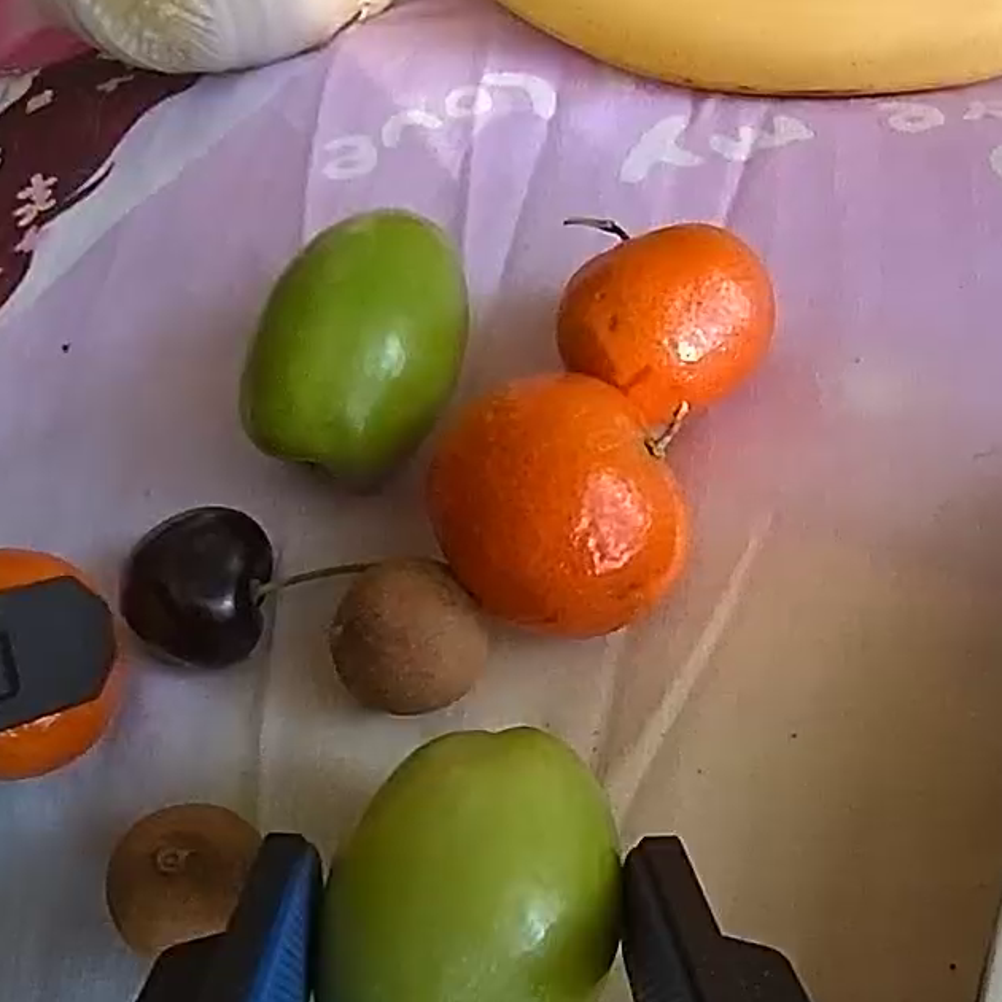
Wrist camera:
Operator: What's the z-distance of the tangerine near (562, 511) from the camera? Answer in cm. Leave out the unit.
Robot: 13.4
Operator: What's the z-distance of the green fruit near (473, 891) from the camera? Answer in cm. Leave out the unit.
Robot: 10.7
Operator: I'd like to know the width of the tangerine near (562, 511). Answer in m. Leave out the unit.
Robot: 0.035
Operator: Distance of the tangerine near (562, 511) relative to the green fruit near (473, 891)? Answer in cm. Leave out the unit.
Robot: 5.4
